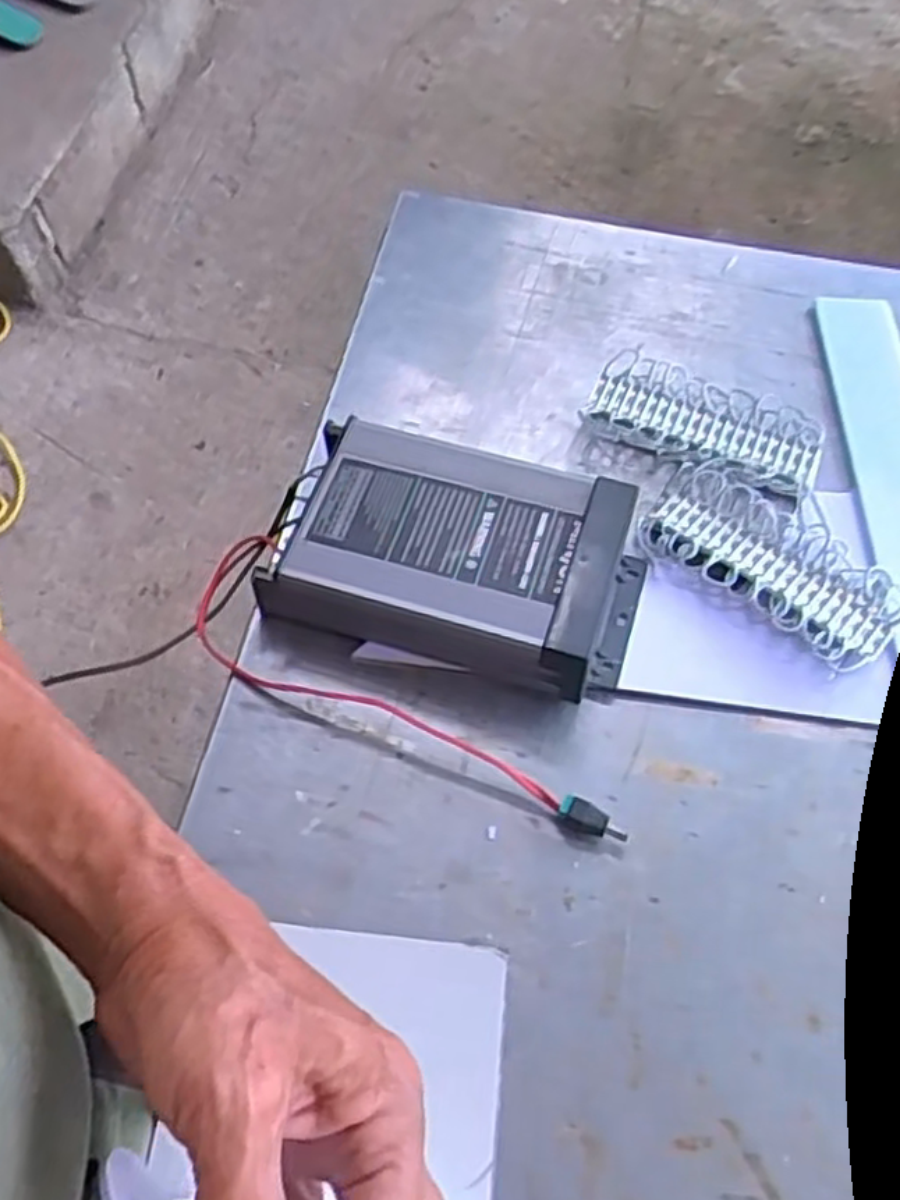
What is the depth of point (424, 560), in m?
0.481
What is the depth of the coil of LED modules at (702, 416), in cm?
58.6
